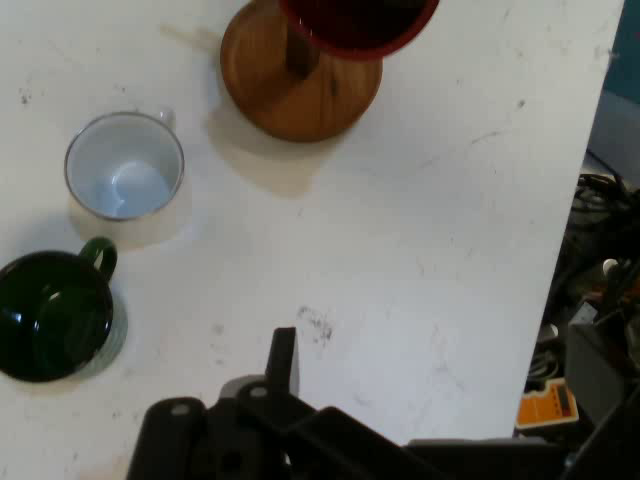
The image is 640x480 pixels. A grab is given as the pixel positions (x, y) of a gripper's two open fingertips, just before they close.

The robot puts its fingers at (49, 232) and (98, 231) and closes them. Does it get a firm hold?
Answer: No

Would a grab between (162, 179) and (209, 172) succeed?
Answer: Yes

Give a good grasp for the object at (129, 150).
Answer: [[105, 107], [128, 164]]

